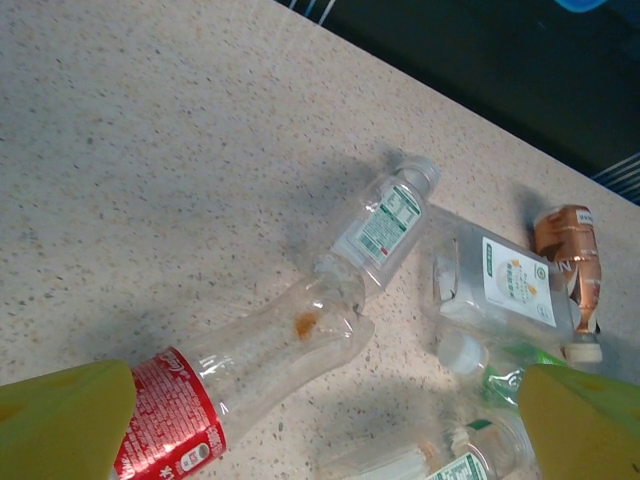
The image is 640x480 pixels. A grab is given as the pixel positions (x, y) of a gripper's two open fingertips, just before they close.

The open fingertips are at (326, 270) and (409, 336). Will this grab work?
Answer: No

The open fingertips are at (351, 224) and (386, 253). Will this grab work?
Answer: No

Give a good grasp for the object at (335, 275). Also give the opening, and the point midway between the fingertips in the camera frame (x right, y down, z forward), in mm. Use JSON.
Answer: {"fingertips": [[335, 203], [403, 273]], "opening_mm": 77, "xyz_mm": [39, -1, 306]}

